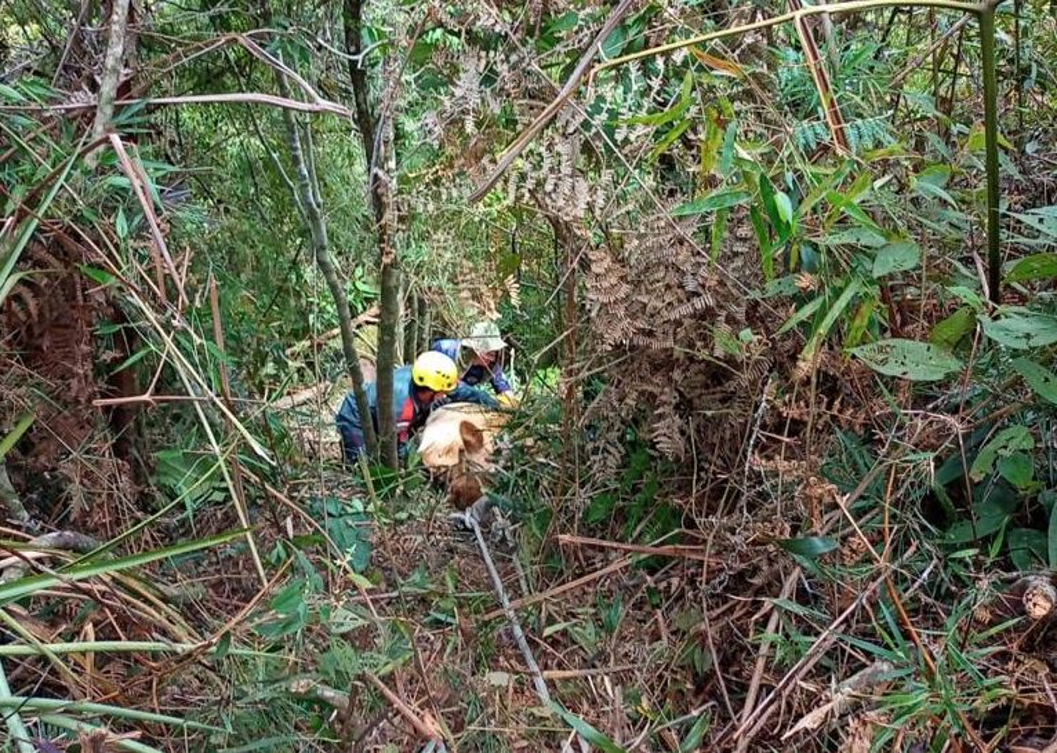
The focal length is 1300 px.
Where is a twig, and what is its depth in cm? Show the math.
Position in the image: (803, 665)
Opposite edges: (737, 739), (915, 544)
Apparent span = sqrt((915 - 737)**2 + (739 - 544)**2) = 264 px
True span ~ 61.4 cm
Depth = focal length * true span / apparent span = 1300 * 61.4 / 264 = 302.3 cm
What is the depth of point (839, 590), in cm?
307.1
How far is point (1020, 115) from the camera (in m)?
3.596
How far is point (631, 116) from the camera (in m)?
3.408
